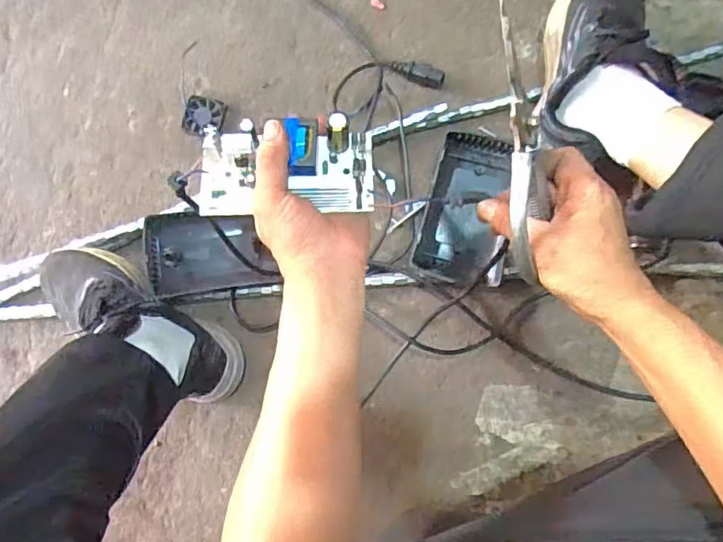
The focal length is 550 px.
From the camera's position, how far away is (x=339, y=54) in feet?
2.331

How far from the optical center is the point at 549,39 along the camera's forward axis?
665 millimetres

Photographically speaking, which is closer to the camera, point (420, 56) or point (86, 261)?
point (86, 261)

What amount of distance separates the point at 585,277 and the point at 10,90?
2.443 feet

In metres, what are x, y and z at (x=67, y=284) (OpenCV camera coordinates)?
(-0.336, 0.016, 0.600)

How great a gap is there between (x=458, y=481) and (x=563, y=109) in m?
0.422

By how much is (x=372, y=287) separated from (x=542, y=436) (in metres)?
0.253

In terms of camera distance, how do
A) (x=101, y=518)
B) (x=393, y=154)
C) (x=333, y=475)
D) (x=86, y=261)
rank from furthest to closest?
(x=393, y=154)
(x=86, y=261)
(x=101, y=518)
(x=333, y=475)

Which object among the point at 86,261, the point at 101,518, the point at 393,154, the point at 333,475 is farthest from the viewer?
the point at 393,154

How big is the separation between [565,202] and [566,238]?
33 millimetres

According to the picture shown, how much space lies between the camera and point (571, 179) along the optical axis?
403mm

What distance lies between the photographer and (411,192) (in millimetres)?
671

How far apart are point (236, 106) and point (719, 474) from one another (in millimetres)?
624

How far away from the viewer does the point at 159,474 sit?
63.4cm

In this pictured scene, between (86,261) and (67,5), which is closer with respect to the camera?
(86,261)

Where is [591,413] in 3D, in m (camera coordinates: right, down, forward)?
(0.255, 0.159, 0.636)

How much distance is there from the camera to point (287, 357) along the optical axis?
14.82 inches

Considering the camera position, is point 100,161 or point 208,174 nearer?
point 208,174

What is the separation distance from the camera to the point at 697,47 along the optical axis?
0.716 metres

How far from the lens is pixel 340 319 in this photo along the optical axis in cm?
38.3

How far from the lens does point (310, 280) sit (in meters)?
0.380

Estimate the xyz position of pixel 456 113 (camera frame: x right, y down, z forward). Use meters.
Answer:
(0.118, -0.197, 0.697)

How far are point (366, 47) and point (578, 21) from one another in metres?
0.248
